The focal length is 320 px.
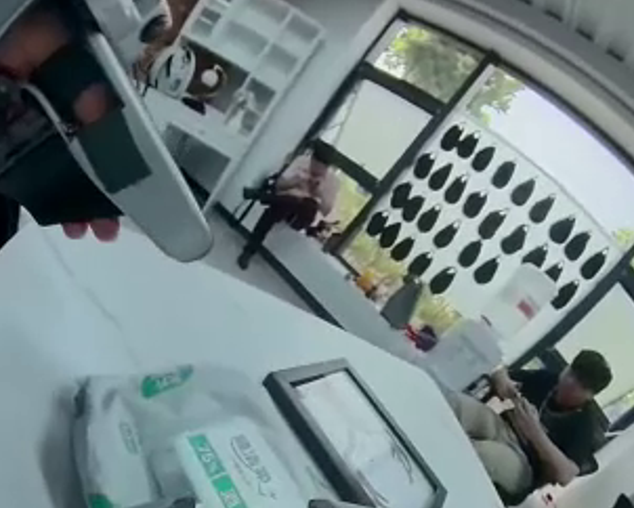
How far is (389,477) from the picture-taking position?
0.26 metres

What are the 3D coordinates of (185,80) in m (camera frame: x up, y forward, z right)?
(1.453, 2.423, -0.981)

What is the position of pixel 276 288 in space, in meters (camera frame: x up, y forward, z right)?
(-0.265, 2.495, -0.318)

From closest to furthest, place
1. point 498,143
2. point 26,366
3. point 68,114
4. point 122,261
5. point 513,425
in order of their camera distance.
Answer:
point 68,114 → point 26,366 → point 122,261 → point 513,425 → point 498,143

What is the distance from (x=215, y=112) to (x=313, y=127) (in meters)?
0.90

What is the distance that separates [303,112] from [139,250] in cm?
299.6

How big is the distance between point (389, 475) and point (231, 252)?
2396 mm

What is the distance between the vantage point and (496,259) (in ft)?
7.77

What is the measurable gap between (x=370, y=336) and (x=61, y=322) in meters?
2.33

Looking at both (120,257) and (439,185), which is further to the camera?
(439,185)

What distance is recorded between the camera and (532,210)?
2.29 m

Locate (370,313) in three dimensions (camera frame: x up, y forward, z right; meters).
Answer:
(-0.435, 2.383, 0.409)

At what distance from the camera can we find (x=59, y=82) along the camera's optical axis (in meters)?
0.10

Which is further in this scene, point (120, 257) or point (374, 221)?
point (374, 221)

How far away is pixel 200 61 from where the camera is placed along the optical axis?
250.1cm

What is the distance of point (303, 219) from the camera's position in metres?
2.60

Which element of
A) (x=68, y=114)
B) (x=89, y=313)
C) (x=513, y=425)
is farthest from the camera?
(x=513, y=425)

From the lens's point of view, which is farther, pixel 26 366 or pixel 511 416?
pixel 511 416

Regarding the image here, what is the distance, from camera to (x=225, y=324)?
296 mm

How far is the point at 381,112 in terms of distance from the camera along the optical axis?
2904 millimetres

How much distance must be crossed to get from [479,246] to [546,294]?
2.475 feet

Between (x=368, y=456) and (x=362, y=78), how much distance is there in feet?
10.84

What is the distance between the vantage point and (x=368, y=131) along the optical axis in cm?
294.7
